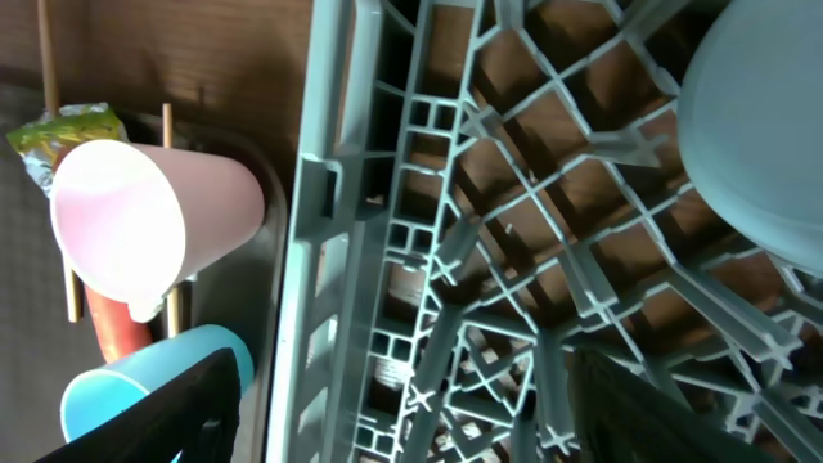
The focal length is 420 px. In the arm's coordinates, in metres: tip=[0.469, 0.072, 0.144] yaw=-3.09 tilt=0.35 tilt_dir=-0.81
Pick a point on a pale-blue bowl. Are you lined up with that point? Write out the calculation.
Pale-blue bowl: pixel (759, 129)
Where the gripper would land: (470, 249)
Gap right in the image ≈ 0.095 m
Gap up in the image ≈ 0.061 m
Image right, in the arm's axes = (cos(yaw), sin(yaw)) = (cos(-3.09), sin(-3.09)) = (-0.999, -0.052)
Image up, in the arm's axes = (-sin(yaw), cos(yaw)) = (0.052, -0.999)
Move = gap right × image right + gap up × image up = 0.095 × (-0.999, -0.052) + 0.061 × (0.052, -0.999) = (-0.092, -0.066) m
Target = tip + move = (0.469, 0.072) + (-0.092, -0.066) = (0.377, 0.006) m
Distance to move = √((-0.092)² + (-0.066)²) = 0.113 m
Lined up (within 0.02 m)? 0.113 ≥ 0.02, so no
